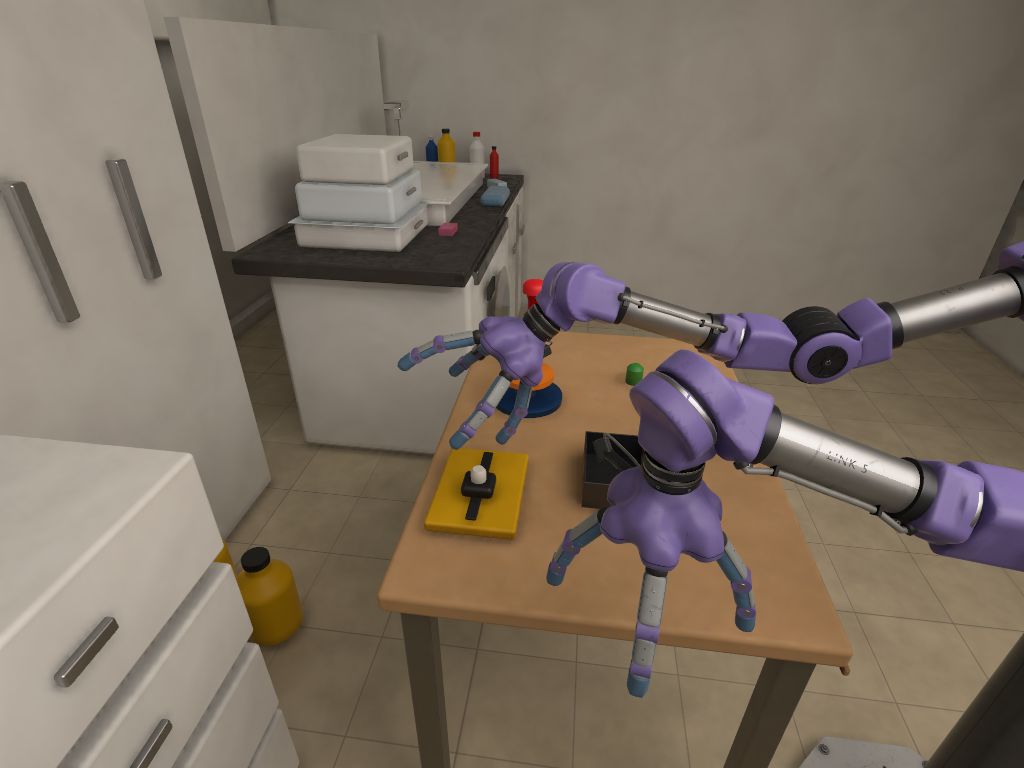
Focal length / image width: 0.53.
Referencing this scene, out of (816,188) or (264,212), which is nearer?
(264,212)

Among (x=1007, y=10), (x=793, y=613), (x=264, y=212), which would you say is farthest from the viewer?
(x=1007, y=10)

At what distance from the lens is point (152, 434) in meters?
1.670

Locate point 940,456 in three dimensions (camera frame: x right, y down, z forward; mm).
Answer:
(1958, 331, 2567)

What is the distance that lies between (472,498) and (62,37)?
56.00 inches

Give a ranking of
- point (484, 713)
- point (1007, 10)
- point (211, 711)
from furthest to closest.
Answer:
point (1007, 10), point (484, 713), point (211, 711)

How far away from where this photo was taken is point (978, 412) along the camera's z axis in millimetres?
2890

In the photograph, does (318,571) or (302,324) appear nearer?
(318,571)

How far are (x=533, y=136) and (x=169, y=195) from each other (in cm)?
232.5

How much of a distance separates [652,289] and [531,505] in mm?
3071

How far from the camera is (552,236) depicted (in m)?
3.740

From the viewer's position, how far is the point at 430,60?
3310 millimetres

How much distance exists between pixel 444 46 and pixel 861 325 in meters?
3.189

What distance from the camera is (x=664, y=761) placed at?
144.7 cm

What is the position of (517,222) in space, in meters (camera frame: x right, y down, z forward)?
(0.033, -0.960, 3.338)

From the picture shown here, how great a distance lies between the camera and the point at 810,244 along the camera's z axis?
355.1 cm

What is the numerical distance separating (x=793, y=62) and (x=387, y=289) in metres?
2.636

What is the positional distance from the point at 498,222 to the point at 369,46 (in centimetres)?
143.9

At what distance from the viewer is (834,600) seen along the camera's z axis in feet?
6.172

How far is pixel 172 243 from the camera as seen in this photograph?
1.692 meters

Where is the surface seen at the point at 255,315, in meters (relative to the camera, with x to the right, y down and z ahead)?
(-1.691, -0.452, 3.704)

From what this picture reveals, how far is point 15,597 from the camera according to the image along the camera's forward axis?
0.672 metres

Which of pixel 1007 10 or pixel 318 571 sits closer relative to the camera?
pixel 318 571
